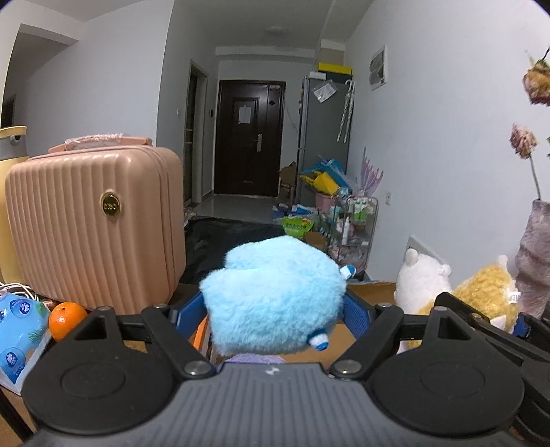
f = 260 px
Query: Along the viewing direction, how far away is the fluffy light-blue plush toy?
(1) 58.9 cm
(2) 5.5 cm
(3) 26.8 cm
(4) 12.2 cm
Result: 4
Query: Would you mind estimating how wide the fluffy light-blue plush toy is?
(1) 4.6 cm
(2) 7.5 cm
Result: 2
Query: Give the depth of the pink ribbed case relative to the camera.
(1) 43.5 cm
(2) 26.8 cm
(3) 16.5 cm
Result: 2
